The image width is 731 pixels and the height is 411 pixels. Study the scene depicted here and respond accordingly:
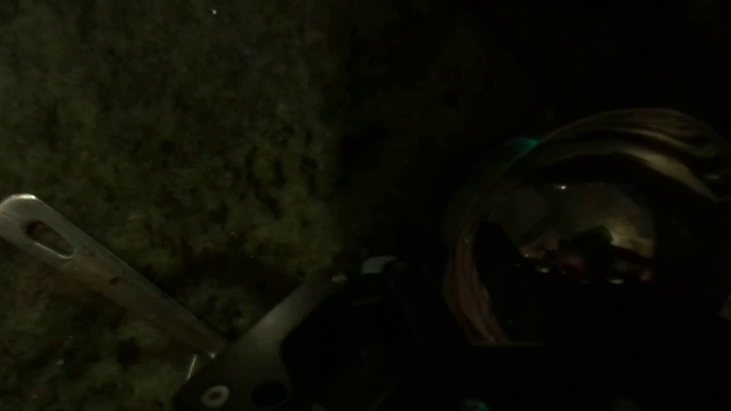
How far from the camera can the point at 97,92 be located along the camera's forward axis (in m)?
0.158

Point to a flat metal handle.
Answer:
(109,279)

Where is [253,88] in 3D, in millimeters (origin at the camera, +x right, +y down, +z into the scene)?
(-45, -47, 166)

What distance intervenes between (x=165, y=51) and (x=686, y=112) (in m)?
0.231

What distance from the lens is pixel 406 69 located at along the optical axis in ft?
0.568

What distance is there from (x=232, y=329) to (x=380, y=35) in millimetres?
149

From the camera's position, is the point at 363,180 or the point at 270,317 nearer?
the point at 270,317

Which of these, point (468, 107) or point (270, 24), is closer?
point (270, 24)

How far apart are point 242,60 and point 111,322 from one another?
0.131 m

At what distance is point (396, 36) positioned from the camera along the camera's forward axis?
0.168m

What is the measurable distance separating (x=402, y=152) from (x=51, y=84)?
0.450 feet

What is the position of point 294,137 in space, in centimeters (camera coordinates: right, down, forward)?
(-3.1, -2.9, 17.5)

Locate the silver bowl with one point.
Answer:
(605, 222)

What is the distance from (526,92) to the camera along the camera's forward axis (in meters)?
0.185

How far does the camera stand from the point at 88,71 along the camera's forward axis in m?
0.155

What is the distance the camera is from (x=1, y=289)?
0.579 ft

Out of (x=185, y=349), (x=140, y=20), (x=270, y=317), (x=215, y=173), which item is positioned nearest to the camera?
(x=270, y=317)

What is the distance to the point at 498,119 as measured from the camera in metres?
0.187

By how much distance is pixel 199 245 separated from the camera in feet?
0.603
